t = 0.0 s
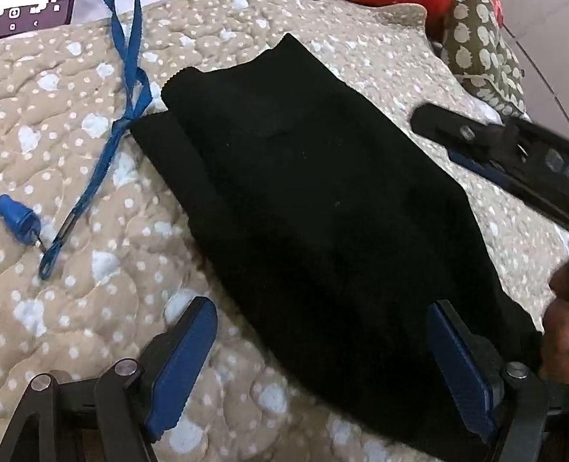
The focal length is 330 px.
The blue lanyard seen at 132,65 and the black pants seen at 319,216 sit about 12 cm from each other.
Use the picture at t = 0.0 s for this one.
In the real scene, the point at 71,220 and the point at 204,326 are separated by 6 cm, point to point.
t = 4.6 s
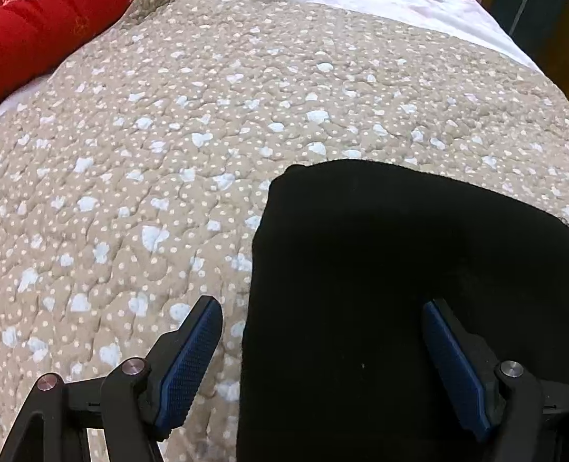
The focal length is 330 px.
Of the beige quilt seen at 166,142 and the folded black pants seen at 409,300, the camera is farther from the beige quilt.
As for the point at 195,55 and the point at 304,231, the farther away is the point at 195,55.
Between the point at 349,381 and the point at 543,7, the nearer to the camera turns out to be the point at 349,381.
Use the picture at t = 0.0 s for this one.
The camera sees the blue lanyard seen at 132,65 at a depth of 14 cm.
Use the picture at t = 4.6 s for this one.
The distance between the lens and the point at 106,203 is 19 cm.
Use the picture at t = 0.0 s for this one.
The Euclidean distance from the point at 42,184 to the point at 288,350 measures 11 cm.
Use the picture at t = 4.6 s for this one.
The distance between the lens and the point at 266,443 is 9 cm.
